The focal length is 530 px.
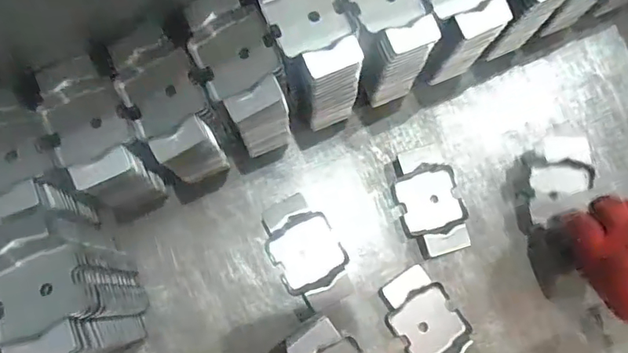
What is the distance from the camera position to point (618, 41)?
0.49 m

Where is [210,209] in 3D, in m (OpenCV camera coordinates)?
(-0.089, 0.028, 0.456)

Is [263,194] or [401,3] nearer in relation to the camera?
[401,3]

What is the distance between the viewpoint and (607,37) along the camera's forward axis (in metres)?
0.49

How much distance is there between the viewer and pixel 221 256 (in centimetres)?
44.6

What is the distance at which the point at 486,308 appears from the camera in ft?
1.46

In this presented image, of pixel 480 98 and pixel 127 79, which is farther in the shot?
pixel 480 98

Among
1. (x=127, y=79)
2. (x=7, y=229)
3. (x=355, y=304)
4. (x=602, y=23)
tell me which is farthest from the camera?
(x=602, y=23)

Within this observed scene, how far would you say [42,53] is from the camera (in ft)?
1.18

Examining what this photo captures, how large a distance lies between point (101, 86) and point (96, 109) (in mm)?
17

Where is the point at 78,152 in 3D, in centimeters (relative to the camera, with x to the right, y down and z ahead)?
(-16.2, -1.6, 36.5)

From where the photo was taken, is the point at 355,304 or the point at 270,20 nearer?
the point at 270,20

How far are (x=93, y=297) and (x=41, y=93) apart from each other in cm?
14.3

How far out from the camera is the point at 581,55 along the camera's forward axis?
0.49 m

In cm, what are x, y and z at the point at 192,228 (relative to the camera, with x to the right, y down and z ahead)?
(-10.3, 4.4, 45.1)

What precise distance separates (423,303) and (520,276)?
0.291 feet

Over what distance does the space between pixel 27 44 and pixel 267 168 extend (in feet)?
0.66

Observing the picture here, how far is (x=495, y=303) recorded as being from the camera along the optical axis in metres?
0.45

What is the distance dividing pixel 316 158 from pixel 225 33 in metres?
0.14

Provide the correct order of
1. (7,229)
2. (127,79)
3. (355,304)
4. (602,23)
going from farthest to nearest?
1. (602,23)
2. (355,304)
3. (127,79)
4. (7,229)

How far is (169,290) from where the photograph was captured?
44.0 centimetres

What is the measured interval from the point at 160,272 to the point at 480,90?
12.71 inches

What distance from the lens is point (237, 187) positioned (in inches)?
18.05
